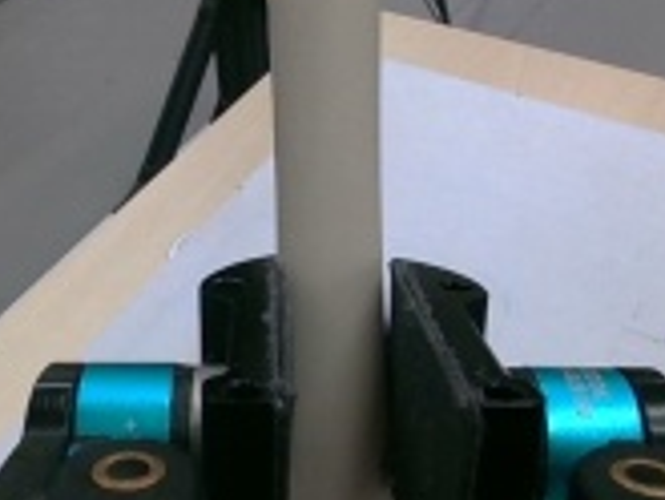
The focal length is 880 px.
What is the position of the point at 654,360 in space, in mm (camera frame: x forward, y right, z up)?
(497, 176, -62)

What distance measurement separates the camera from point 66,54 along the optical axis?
6.276 feet

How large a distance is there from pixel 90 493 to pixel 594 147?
0.613m

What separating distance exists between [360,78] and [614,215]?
1.698 feet

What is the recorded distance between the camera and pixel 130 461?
70 mm

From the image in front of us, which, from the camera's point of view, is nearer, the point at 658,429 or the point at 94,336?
the point at 658,429

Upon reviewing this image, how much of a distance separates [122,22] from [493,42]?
142.6cm

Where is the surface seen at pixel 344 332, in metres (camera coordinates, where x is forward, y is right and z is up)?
(0.100, 0.001, -0.009)

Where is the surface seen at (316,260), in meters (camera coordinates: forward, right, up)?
(0.097, -0.002, -0.001)

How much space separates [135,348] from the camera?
49.9 cm

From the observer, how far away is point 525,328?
0.513 m

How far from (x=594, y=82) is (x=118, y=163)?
109.8cm

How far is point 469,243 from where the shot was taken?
0.564 meters

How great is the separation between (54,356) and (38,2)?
5.907 feet

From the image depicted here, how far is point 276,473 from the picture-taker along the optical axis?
7.6cm

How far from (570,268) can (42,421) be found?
499 millimetres

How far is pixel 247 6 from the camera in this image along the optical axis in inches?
54.39

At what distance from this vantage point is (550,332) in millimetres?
511

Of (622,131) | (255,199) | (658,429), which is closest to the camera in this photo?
(658,429)

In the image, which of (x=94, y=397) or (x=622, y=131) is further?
(x=622, y=131)

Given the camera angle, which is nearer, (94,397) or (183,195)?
(94,397)

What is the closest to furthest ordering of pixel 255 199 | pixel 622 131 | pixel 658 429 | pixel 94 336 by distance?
pixel 658 429 < pixel 94 336 < pixel 255 199 < pixel 622 131

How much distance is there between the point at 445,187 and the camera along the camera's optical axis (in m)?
0.604
